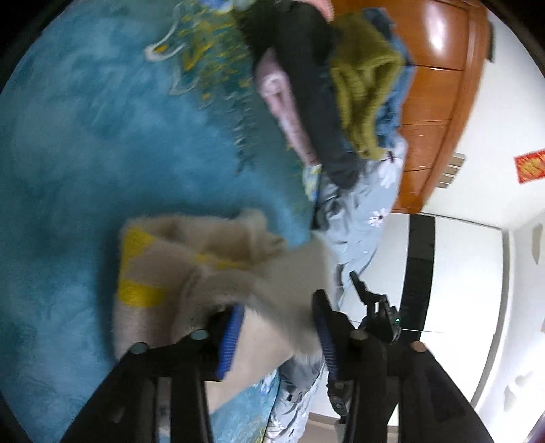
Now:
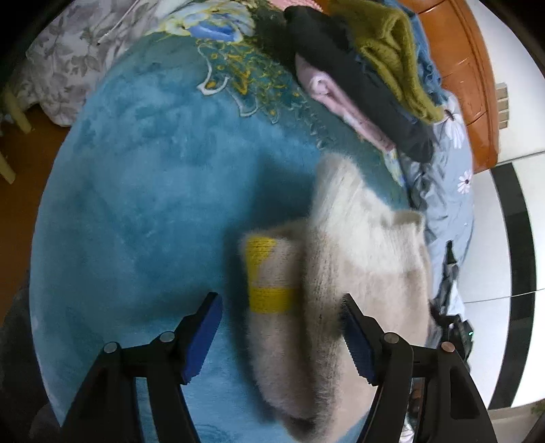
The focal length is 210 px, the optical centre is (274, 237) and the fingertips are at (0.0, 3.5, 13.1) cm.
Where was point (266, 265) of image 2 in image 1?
[138, 261]
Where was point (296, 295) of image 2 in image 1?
[165, 296]
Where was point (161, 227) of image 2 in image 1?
[53, 196]
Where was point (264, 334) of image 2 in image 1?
[126, 325]
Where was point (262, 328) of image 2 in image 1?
[125, 319]
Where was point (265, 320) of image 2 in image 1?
[129, 313]
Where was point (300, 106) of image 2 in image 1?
[239, 98]
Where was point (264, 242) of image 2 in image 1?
[141, 237]
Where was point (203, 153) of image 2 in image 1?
[115, 125]
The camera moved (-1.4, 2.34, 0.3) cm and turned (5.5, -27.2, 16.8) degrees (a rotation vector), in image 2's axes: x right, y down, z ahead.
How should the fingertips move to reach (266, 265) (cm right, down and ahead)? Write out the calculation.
Match in image 1: (138, 261)
Lens distortion: too large to triangulate
Depth by eye ≈ 12.3 cm
Right of the camera = (x - centre x) · depth / focal length = (266 - 274) · 12.3 / 210 = -0.5 cm
Down from the camera = (y - centre y) · depth / focal length = (265 - 237) · 12.3 / 210 = 1.6 cm
Offset = (right, down, depth) - fingertips = (-0.5, 1.6, 12.3) - (0.0, 3.5, 13.1) = (-0.5, -1.9, -0.8) cm
Is that point where the fingertips would close? no
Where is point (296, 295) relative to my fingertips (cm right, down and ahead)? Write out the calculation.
Match in image 1: (165, 296)
Lens distortion: too large to triangulate
Depth by eye ≈ 12.5 cm
Right of the camera = (x - centre x) · depth / focal length = (296 - 274) · 12.5 / 210 = 1.3 cm
Down from the camera = (y - centre y) · depth / focal length = (295 - 237) · 12.5 / 210 = 3.5 cm
Offset = (right, down, depth) - fingertips = (1.3, 3.5, 12.5) - (0.0, 3.5, 13.1) = (1.3, 0.0, -0.6) cm
Is that point where the fingertips would close? yes
